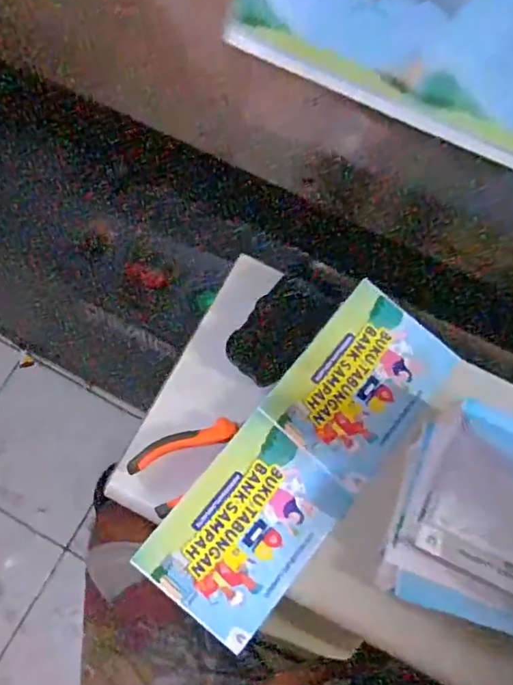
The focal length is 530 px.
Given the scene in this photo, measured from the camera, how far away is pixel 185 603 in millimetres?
371

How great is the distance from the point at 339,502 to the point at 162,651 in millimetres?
229

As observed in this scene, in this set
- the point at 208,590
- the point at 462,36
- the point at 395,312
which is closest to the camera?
the point at 208,590

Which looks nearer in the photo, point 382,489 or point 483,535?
point 483,535

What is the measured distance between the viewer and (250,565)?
1.283 ft

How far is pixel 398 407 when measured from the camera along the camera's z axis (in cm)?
46.5

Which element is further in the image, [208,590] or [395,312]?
[395,312]

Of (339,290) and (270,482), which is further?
(339,290)

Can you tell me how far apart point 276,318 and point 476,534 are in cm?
22.0

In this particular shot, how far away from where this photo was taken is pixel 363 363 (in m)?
0.469

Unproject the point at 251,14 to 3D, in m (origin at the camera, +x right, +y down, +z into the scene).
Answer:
(-0.010, -0.249, 0.463)

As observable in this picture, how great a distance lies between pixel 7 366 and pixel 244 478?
0.913 meters

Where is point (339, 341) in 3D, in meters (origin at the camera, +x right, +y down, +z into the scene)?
(0.066, 0.004, 0.470)

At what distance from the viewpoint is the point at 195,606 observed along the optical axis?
0.372 meters

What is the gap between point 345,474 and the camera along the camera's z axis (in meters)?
0.435

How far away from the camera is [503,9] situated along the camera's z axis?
0.424 m

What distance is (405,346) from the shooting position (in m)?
0.484

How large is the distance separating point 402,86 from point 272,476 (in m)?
0.313

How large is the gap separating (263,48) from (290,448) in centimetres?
32.2

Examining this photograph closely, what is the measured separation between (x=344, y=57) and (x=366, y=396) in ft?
0.862

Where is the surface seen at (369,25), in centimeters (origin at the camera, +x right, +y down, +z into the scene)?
(7.7, -22.5, 44.8)

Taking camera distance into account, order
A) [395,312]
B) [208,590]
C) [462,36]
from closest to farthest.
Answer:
[208,590] → [462,36] → [395,312]

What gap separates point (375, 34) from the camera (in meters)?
0.450
